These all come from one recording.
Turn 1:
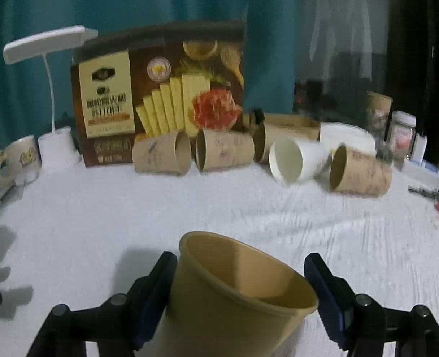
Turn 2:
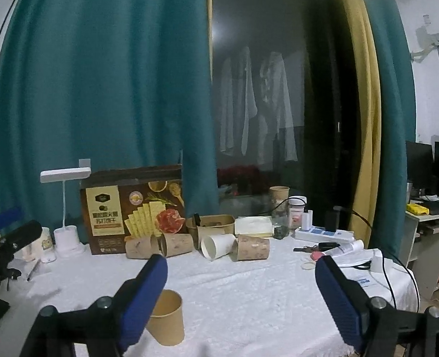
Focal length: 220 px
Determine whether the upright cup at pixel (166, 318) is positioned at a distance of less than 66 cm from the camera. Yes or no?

yes

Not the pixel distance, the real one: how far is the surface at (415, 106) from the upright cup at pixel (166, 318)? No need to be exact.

about 182 cm

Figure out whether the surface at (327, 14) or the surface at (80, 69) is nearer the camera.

the surface at (80, 69)

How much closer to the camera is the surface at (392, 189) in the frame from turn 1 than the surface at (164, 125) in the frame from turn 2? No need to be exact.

45 cm

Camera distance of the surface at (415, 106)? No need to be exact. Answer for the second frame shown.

about 105 cm

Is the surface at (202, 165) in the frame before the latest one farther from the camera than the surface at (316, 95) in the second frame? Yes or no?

no

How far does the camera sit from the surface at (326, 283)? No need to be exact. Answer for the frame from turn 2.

about 9 cm

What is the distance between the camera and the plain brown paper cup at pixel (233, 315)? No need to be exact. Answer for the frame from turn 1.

about 6 cm

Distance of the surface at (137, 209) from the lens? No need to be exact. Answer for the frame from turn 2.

about 64 cm

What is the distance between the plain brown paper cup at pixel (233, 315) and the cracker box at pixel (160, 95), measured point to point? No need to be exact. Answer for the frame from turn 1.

about 37 cm

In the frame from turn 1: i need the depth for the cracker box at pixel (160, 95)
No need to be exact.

about 37 cm

